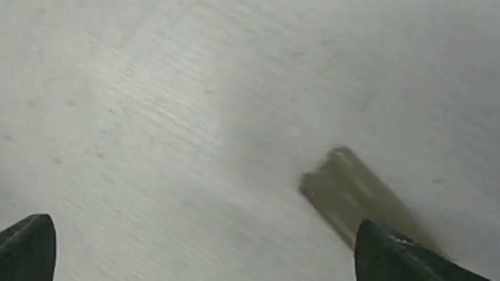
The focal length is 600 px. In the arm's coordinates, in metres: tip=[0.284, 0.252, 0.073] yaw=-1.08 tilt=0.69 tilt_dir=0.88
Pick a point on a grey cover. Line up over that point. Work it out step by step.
Grey cover: at (361, 194)
Where the gripper would land: (265, 164)
Gap right in the image ≈ 0.035 m
Gap up in the image ≈ -0.009 m
Image right, in the arm's axes = (cos(yaw), sin(yaw)) = (cos(-1.08), sin(-1.08)) = (0.471, -0.882)
Image up, in the arm's axes = (-sin(yaw), cos(yaw)) = (0.882, 0.471)
Move = gap right × image right + gap up × image up = 0.035 × (0.471, -0.882) + (-0.009) × (0.882, 0.471) = (0.009, -0.035) m
Target = tip + move = (0.284, 0.252) + (0.009, -0.035) = (0.293, 0.217) m
Length of the move = √(0.009² + (-0.035)²) = 0.036 m
Lined up already (within 0.02 m)? 0.036 ≥ 0.02, so no
